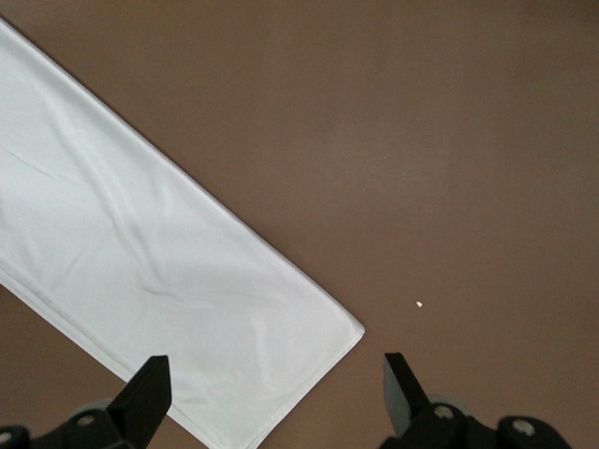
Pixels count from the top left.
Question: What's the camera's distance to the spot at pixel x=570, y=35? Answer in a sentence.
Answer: The distance between the lens and the spot at pixel x=570, y=35 is 56 cm.

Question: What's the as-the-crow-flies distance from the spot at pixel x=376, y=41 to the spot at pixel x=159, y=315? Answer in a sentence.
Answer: The distance from the spot at pixel x=376, y=41 to the spot at pixel x=159, y=315 is 57 cm.

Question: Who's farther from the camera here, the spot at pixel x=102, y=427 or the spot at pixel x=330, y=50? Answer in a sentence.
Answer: Looking at the spot at pixel x=102, y=427 and the spot at pixel x=330, y=50, the one further back is the spot at pixel x=330, y=50.

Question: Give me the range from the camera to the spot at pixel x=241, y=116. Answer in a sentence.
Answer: In camera coordinates, the spot at pixel x=241, y=116 has a depth of 57 cm.

